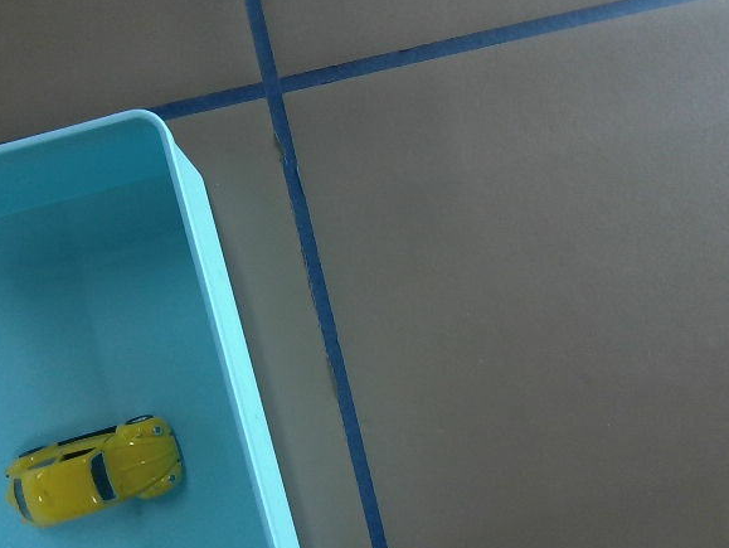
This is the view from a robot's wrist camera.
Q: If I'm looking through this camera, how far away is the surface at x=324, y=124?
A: 15.1 inches
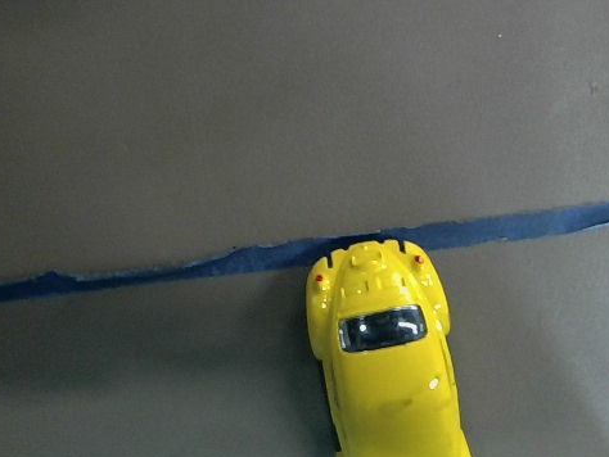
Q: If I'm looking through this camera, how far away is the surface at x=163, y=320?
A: 8.5 inches
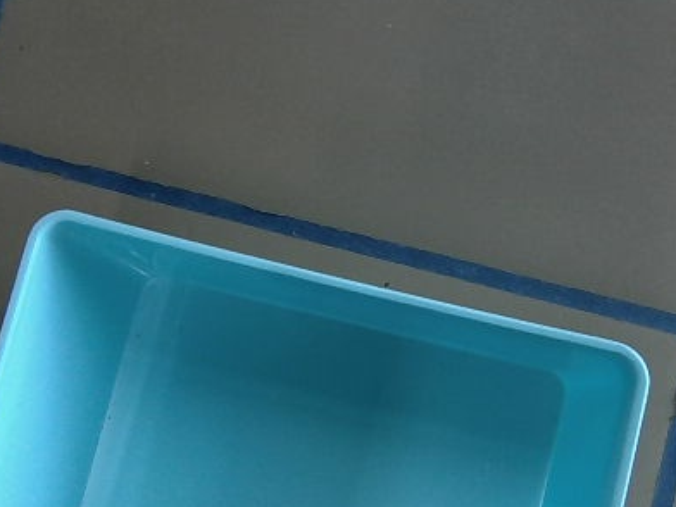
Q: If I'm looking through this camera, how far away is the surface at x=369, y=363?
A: 15.9 inches
